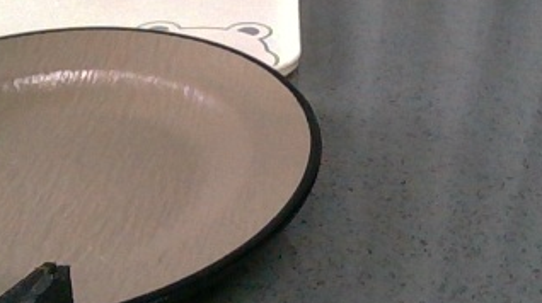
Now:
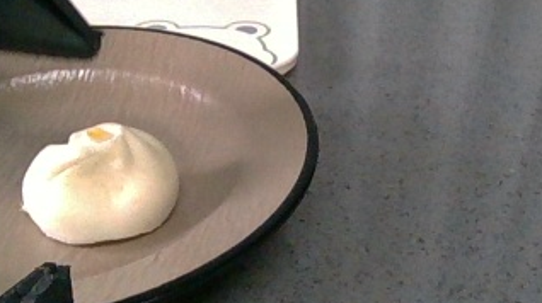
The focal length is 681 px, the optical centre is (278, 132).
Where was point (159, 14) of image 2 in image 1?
[161, 15]
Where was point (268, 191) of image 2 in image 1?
[271, 193]
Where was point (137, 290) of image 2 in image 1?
[141, 291]
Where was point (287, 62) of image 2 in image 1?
[289, 63]
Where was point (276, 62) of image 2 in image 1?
[279, 63]
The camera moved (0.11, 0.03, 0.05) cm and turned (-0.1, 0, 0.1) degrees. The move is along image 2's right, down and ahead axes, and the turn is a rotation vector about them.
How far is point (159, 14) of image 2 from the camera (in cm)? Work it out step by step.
Match in image 1: (161, 15)
Lens distortion: small
Without the rotation = (161, 15) rotated by (0.1, 0, -0.1) degrees = (161, 14)
Parallax in x = 161 - 159 = 2 px, too small to triangulate
Depth ≈ 54.3 cm
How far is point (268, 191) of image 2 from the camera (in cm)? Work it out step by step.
Match in image 1: (271, 193)
Lens distortion: small
Without the rotation = (271, 193) rotated by (0.1, 0, -0.1) degrees = (271, 192)
Parallax in x = 271 - 268 = 3 px, too small to triangulate
Depth ≈ 25.9 cm
